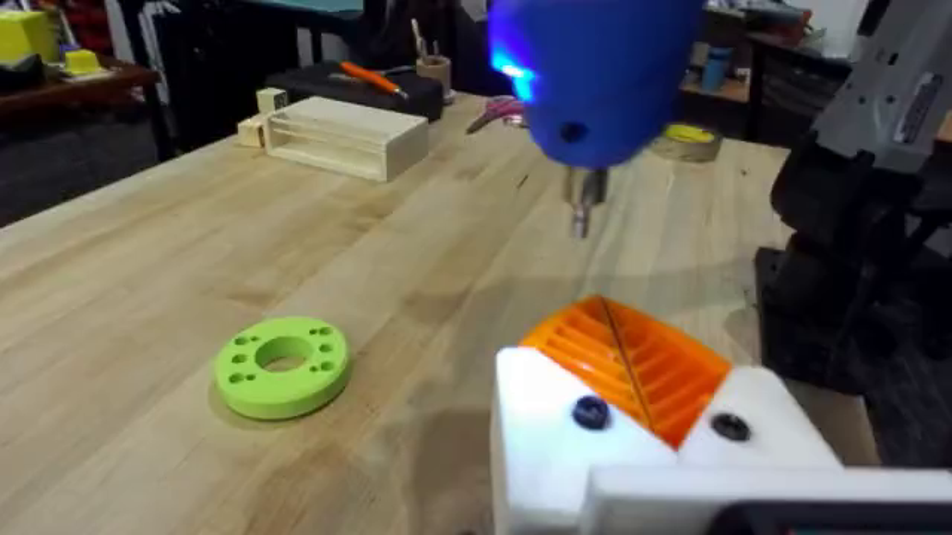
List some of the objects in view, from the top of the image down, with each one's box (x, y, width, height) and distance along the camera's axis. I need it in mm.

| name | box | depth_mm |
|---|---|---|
| blue electric screwdriver | [489, 0, 215, 238] | 111 |
| blue cup | [701, 48, 31, 44] | 2180 |
| yellow plastic object | [65, 49, 38, 27] | 1345 |
| pen cup | [416, 55, 36, 46] | 928 |
| orange pen | [341, 61, 68, 39] | 850 |
| black case | [266, 62, 177, 60] | 817 |
| small wooden block | [256, 88, 33, 25] | 758 |
| pink scissors | [466, 95, 59, 39] | 938 |
| wooden box | [263, 97, 165, 84] | 656 |
| small wooden block | [237, 114, 28, 35] | 732 |
| tape roll | [650, 123, 73, 40] | 788 |
| yellow plastic object | [663, 123, 52, 20] | 819 |
| green plastic disc | [214, 318, 136, 103] | 384 |

